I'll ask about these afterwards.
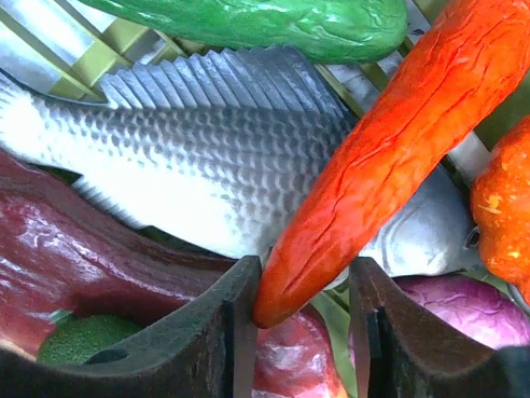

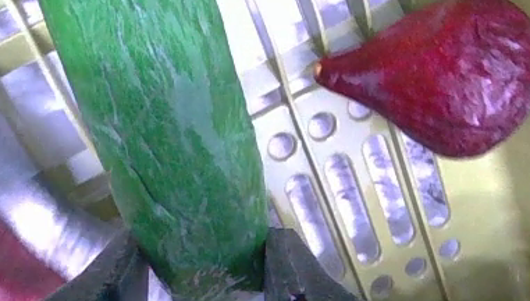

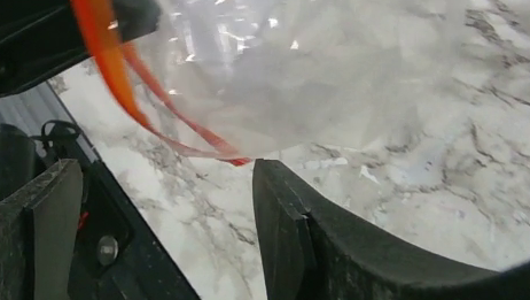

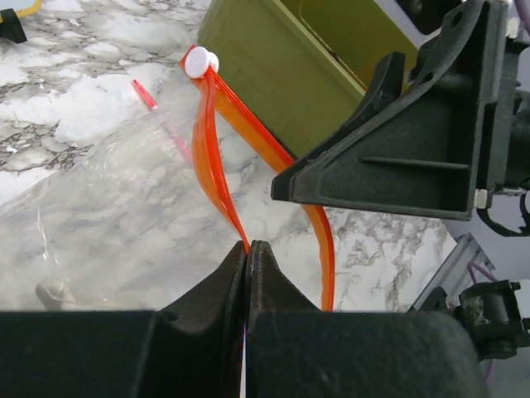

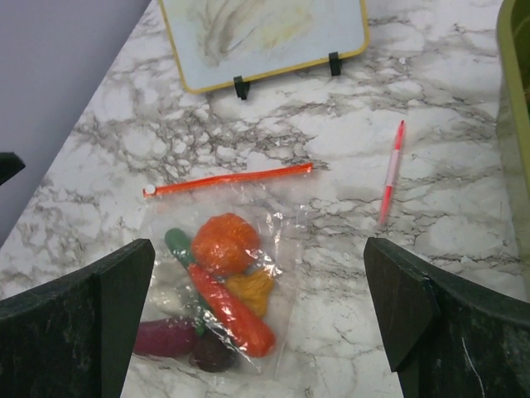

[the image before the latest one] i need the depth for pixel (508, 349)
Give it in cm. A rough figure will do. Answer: about 43 cm
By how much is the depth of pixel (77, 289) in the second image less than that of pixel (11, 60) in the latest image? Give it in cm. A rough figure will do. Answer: 56 cm
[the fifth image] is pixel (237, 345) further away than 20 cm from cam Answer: yes
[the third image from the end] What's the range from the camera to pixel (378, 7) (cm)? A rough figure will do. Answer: about 40 cm
